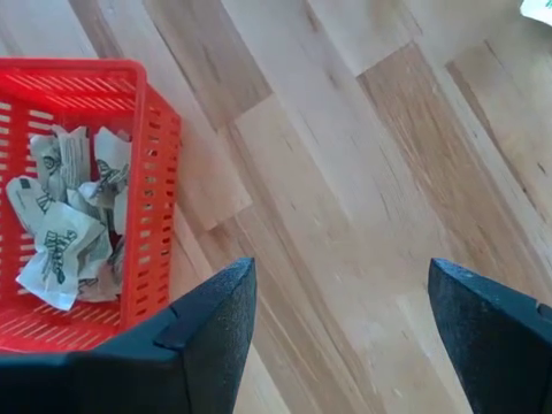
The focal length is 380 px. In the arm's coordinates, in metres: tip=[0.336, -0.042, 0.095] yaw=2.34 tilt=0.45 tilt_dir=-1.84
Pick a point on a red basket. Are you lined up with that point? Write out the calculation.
Red basket: at (15, 96)
Spot straight below the gripper: (375, 246)
Error right in the picture ~ -0.207 m
Error up in the picture ~ 0.089 m
Picture right, in the arm's axes = (cos(yaw), sin(yaw)) = (cos(2.34), sin(2.34)) = (-0.696, 0.718)
Picture up, in the arm's axes = (-sin(yaw), cos(yaw)) = (-0.718, -0.696)
Move = error right * picture right + error up * picture up = -0.207 * (-0.696, 0.718) + 0.089 * (-0.718, -0.696) = (0.080, -0.211) m
Target = tip + move = (0.336, -0.042) + (0.080, -0.211) = (0.416, -0.253) m
Distance to move = sqrt(0.080**2 + (-0.211)**2) = 0.226 m
Lined up (within 0.02 m)? 0.226 >= 0.02, so no
